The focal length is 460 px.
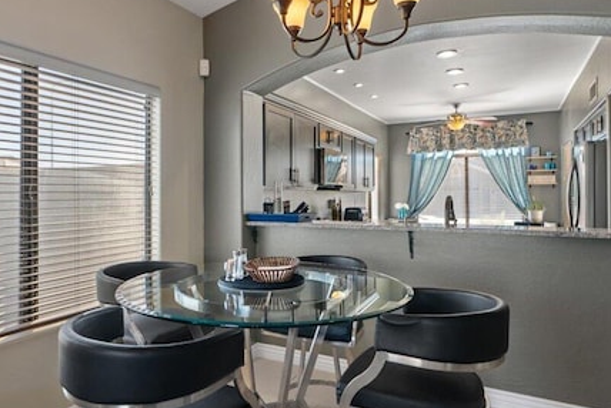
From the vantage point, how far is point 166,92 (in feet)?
10.6

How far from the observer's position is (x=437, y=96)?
6408 millimetres

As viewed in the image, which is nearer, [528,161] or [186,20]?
[186,20]

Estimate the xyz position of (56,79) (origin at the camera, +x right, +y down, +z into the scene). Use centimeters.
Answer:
(-141, -71, 243)

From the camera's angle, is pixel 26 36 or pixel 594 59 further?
pixel 594 59

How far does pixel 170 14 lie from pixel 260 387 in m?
2.73

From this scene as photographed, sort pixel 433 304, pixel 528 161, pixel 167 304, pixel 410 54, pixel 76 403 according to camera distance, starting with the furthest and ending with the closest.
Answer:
pixel 528 161 > pixel 410 54 > pixel 433 304 > pixel 167 304 > pixel 76 403

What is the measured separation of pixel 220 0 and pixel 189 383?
9.79ft

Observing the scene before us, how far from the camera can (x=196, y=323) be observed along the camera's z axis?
1532 mm

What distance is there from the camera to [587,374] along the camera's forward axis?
2.84m

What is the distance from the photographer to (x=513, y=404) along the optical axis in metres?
2.99

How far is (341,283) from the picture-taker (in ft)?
7.17

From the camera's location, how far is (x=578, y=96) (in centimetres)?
572

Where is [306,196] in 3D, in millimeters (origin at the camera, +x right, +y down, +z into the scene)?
(-11, -92, 5163)

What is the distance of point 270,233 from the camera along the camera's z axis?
365 centimetres

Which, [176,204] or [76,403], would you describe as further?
[176,204]

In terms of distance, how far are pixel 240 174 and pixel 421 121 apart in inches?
221

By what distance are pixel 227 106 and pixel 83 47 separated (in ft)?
4.03

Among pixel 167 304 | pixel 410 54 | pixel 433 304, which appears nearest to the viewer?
pixel 167 304

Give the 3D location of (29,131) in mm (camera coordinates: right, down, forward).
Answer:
(-1489, -389, 2304)

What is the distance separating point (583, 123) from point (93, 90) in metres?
5.03

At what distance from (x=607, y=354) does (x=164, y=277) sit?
97.2 inches

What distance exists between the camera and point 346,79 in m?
5.18
